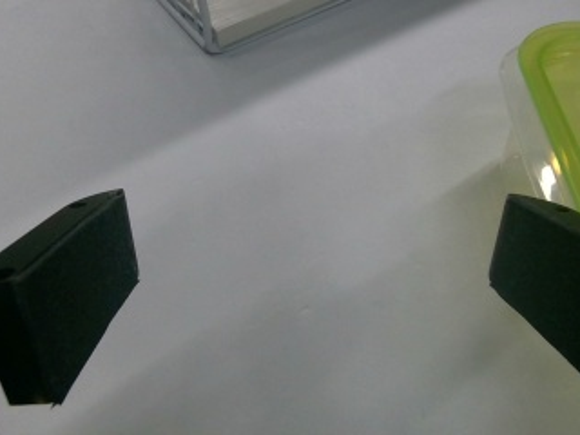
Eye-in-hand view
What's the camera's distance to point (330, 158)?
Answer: About 17.2 cm
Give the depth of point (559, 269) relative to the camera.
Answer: About 8.0 cm
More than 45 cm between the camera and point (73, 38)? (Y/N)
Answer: N
